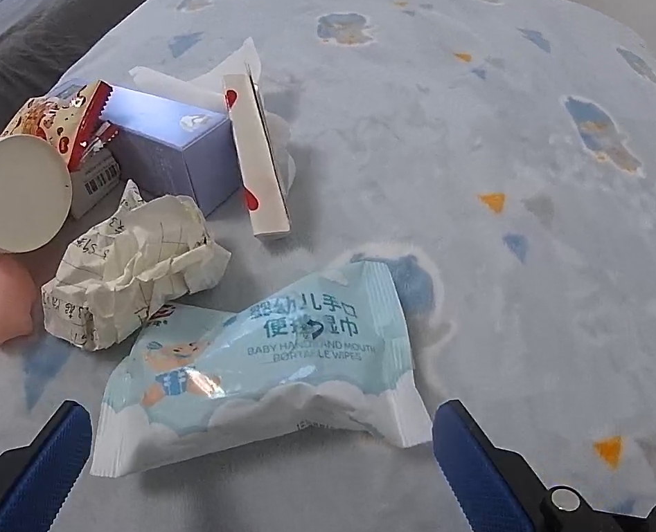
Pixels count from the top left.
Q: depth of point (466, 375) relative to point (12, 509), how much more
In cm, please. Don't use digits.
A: Ten centimetres
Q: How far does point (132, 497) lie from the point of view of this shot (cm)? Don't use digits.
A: Thirteen centimetres
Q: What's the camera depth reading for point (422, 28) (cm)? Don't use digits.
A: Thirty-five centimetres
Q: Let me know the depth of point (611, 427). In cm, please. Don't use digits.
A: Fourteen centimetres
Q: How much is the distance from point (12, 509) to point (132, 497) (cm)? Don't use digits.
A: Eight centimetres
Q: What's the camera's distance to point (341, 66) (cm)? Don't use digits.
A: Thirty centimetres
